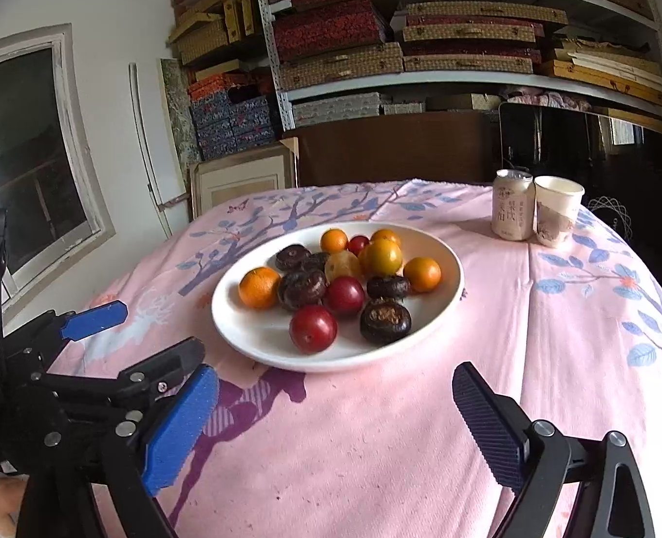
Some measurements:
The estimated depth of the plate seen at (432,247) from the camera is 33.1 centimetres.
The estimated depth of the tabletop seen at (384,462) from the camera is 15.9 centimetres.
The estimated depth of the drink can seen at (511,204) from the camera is 34.2 centimetres.
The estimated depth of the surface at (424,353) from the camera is 23.5 centimetres.
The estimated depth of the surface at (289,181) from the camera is 129.2 centimetres.
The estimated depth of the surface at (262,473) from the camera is 16.3 centimetres.
